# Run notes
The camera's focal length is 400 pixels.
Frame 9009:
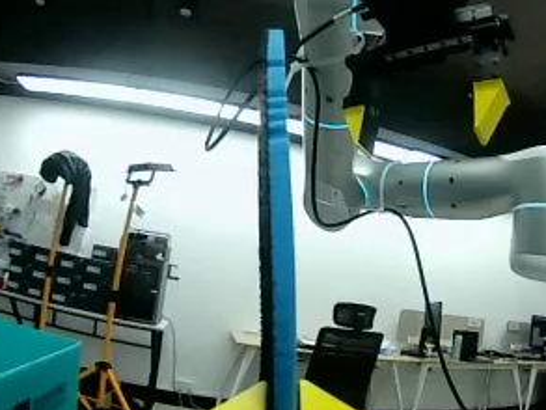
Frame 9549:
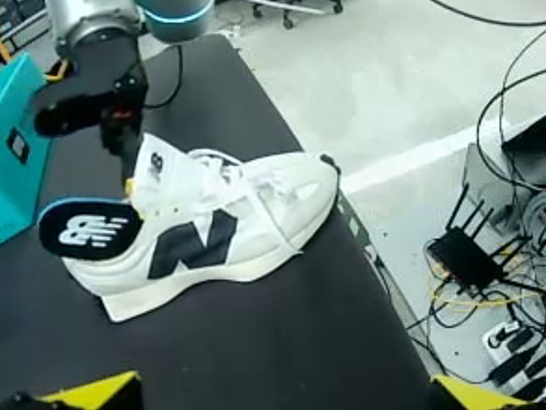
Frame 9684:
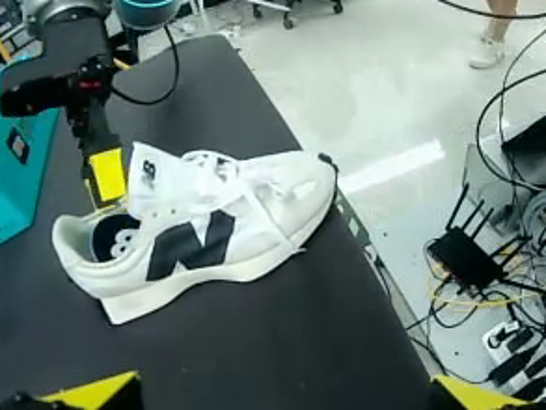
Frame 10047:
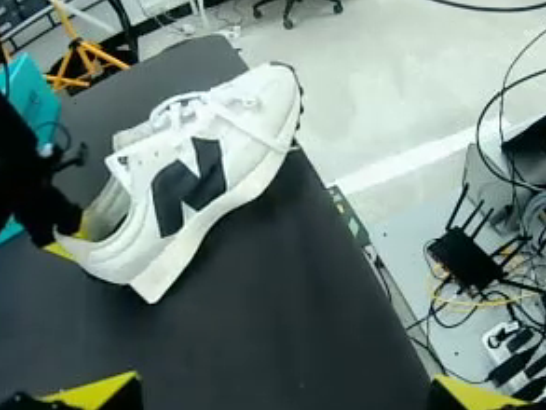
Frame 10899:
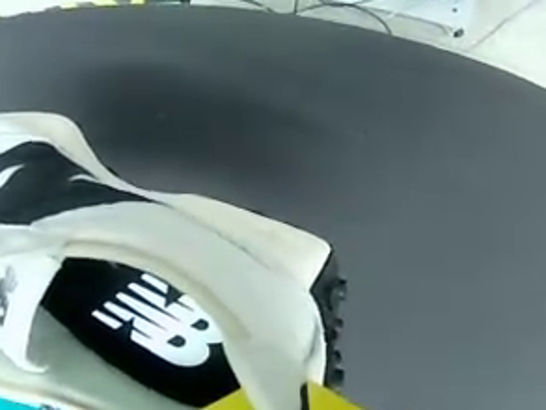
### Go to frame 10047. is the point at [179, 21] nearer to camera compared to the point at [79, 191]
Nope

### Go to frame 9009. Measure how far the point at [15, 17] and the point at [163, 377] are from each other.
Looks like 368 cm.

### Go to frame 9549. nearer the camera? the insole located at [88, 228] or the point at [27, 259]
The insole located at [88, 228] is closer.

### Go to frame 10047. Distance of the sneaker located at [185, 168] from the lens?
Somewhere near 36 cm.

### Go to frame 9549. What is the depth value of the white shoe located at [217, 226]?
About 36 cm.

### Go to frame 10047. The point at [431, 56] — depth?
Estimated at 194 cm.

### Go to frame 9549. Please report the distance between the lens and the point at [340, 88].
Roughly 190 cm.

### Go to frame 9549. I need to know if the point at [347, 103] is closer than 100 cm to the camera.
Nope

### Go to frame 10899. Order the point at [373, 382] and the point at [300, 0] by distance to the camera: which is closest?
That would be the point at [373, 382].

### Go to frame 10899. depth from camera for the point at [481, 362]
Around 37 cm.

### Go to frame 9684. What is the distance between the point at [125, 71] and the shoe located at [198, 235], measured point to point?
I'd say 62 cm.

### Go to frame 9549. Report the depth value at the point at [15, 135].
It's about 56 cm away.

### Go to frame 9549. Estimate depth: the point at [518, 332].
Roughly 80 cm from the viewpoint.

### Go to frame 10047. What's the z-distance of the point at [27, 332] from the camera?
Roughly 41 cm.

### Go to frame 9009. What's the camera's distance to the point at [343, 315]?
Close to 234 cm.

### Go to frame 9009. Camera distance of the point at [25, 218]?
Its depth is about 300 cm.

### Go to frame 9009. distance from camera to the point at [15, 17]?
That's 292 cm.

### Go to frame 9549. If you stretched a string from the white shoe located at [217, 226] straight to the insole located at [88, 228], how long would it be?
Just about 12 cm.

